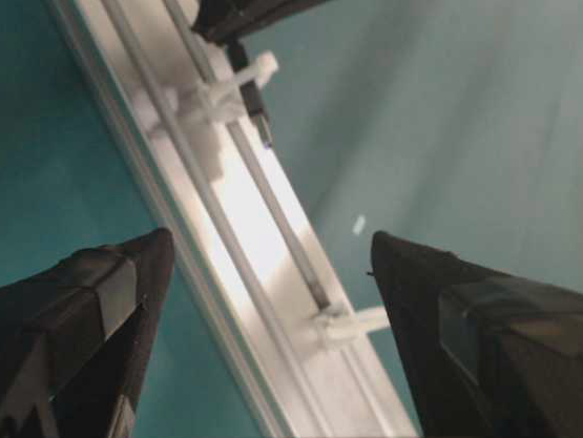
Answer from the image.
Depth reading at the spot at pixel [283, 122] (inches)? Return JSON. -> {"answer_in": 14.6}
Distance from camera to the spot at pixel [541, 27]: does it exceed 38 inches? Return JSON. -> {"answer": false}
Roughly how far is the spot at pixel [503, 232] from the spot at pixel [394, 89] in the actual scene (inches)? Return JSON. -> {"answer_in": 4.6}
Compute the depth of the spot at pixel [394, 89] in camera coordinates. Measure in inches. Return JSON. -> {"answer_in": 16.7}
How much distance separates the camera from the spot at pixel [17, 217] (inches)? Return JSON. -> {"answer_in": 11.2}
